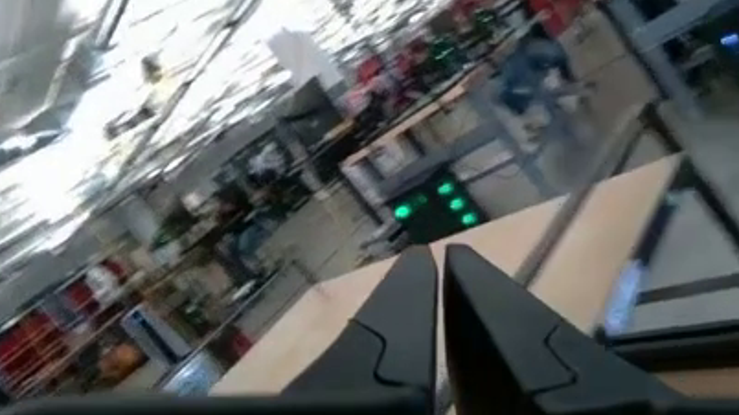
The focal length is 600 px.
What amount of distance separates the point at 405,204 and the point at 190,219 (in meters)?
1.889

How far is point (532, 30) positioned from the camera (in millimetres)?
3585

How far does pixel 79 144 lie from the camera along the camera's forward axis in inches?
177.24

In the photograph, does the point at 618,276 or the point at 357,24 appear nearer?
the point at 618,276

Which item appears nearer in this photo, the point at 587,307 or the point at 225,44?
the point at 587,307

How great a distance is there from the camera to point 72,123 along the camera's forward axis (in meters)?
4.477

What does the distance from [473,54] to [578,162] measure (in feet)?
2.852

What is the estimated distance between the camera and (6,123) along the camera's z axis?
13.413 feet

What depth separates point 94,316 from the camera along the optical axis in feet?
14.345

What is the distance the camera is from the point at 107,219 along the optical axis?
178.40 inches

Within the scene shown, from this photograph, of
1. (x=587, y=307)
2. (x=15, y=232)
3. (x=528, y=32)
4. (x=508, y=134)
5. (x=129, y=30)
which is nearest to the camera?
(x=587, y=307)

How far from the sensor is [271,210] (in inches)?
187.26

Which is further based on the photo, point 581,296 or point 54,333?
point 54,333

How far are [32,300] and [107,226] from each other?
0.706 metres

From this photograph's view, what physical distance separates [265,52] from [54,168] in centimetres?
179.1

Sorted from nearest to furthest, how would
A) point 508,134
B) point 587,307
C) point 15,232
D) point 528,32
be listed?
point 587,307 < point 508,134 < point 528,32 < point 15,232

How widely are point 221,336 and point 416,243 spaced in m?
1.581

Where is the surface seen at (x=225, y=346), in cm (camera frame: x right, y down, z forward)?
(-99.8, 95.4, 423.4)

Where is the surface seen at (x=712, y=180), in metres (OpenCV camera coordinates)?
(1.337, -0.105, 2.288)

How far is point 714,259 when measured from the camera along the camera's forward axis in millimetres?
1882

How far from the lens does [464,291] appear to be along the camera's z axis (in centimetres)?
9.0

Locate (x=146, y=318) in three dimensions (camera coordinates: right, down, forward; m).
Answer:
(-1.581, 0.780, 4.322)

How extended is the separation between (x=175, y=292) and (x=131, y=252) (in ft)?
1.467
